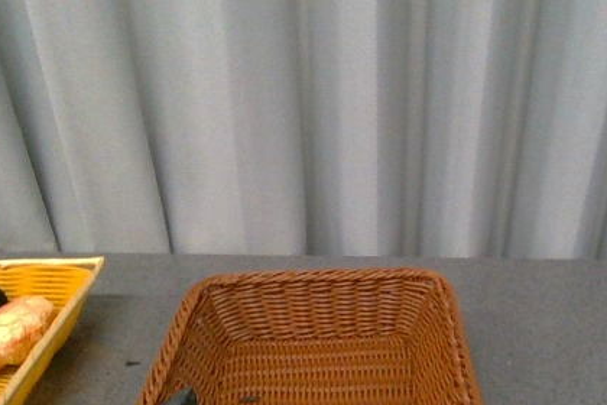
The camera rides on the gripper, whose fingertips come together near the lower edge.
Would you say the basket @ <467, 397> is less than 0.2 meters from the gripper's fingertips?
No
